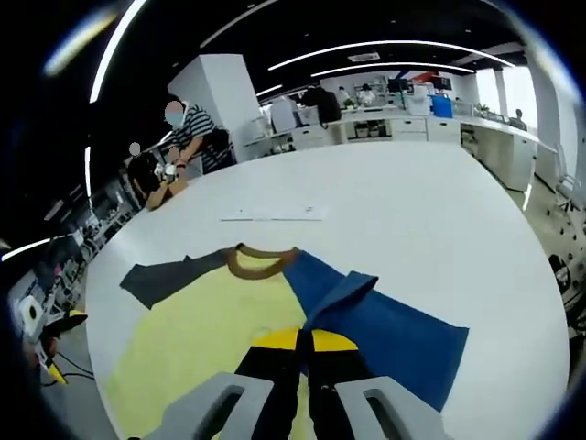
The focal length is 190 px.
The depth at the point at x=401, y=279 is 21 cm.
In camera coordinates, the point at x=177, y=296 has a depth of 27 cm.
In this image, the point at x=308, y=160 is behind the point at x=390, y=218 by roughly 41 cm.
From the viewpoint of this photo, the point at x=248, y=223 is 43 cm away.
distance from the point at x=177, y=296 to the point at x=401, y=279 is roughly 34 cm
The depth of the point at x=183, y=168 is 125 cm.
